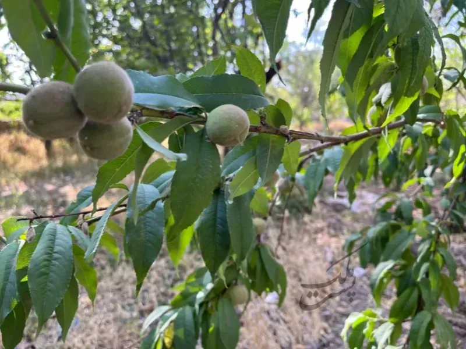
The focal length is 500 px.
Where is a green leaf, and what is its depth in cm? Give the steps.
Pixel: (49, 270)
Endpoints: (38, 333), (57, 225)
Size in the image = sqrt((57 - 38)**2 + (333 - 225)**2) = 110 px
Actual size ~ 9.4 cm
Distance = focal length * actual size / size in the image = 500 * 9.4 / 110 = 42.7 cm
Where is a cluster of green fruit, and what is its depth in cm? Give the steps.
Pixel: (84, 110)
Endpoints: (23, 110), (130, 109)
Size in the image = sqrt((130 - 23)**2 + (110 - 109)**2) = 107 px
Actual size ~ 6.5 cm
Distance = focal length * actual size / size in the image = 500 * 6.5 / 107 = 30.4 cm
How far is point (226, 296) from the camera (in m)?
0.665
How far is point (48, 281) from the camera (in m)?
0.423
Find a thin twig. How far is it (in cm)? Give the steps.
Pixel: (65, 214)
Endpoints: (16, 221), (126, 206)
Size in the image = sqrt((126 - 16)**2 + (221 - 206)**2) = 111 px
Actual size ~ 10.8 cm
Distance = focal length * actual size / size in the image = 500 * 10.8 / 111 = 48.6 cm
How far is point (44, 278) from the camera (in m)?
0.423
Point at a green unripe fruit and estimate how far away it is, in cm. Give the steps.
Pixel: (52, 111)
Endpoints: (27, 95), (80, 129)
Size in the image = sqrt((80 - 27)**2 + (129 - 95)**2) = 63 px
Actual size ~ 3.9 cm
Distance = focal length * actual size / size in the image = 500 * 3.9 / 63 = 31.0 cm
